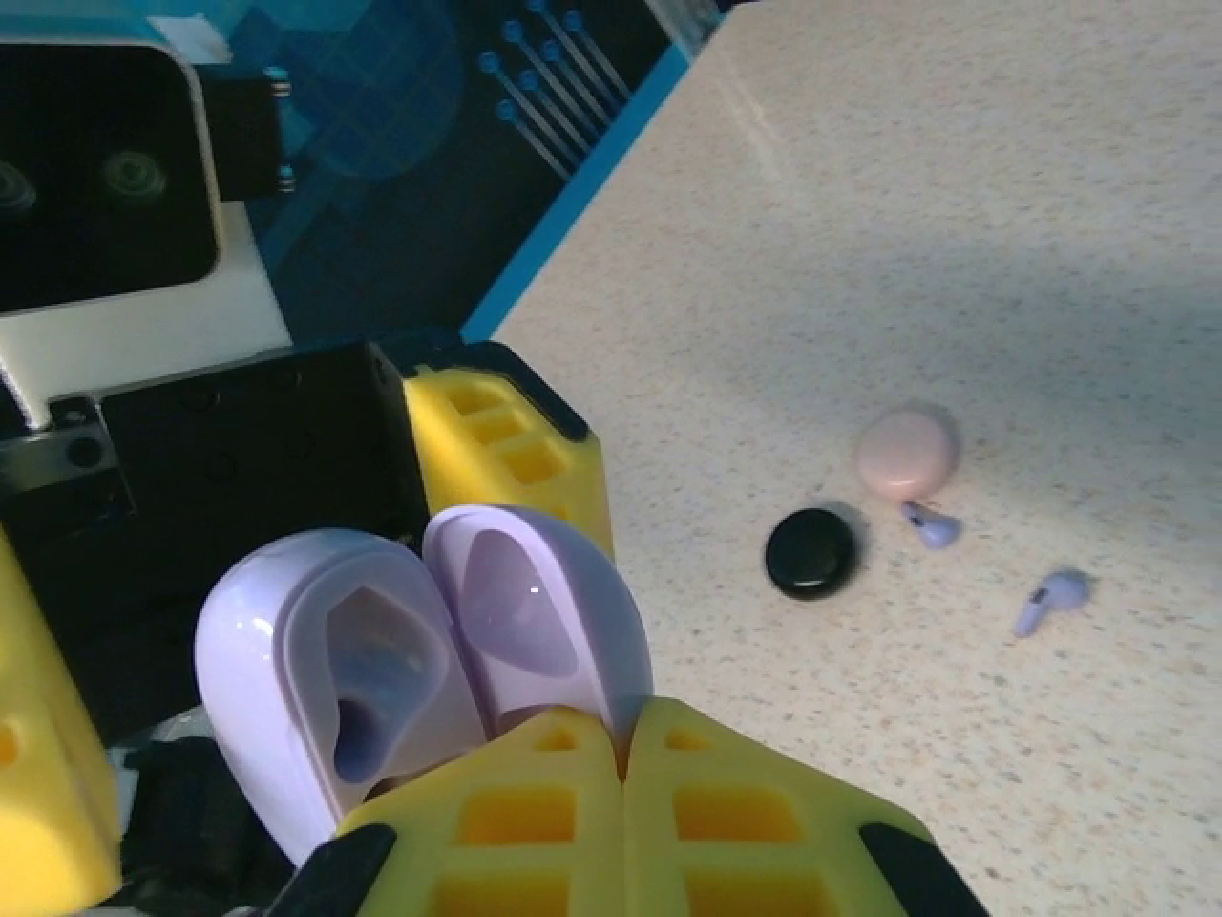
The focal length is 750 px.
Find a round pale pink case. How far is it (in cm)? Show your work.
Position in the image: (905, 453)
Opposite edges: (873, 489), (945, 417)
Span in the image = √((945 − 873)² + (489 − 417)²) = 102 px
Actual span ≈ 5.0 cm
Distance from the camera = focal length × actual span ÷ span in the image = 750 × 5.0 ÷ 102 = 36.8 cm
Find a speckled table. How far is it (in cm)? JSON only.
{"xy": [1070, 230], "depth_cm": 39.5}
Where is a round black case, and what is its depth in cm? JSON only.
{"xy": [812, 553], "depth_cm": 37.6}
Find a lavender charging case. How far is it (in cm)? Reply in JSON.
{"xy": [516, 602], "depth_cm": 8.5}
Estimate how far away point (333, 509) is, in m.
0.156
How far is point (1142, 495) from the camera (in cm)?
31.5
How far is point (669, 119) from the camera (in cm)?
70.2
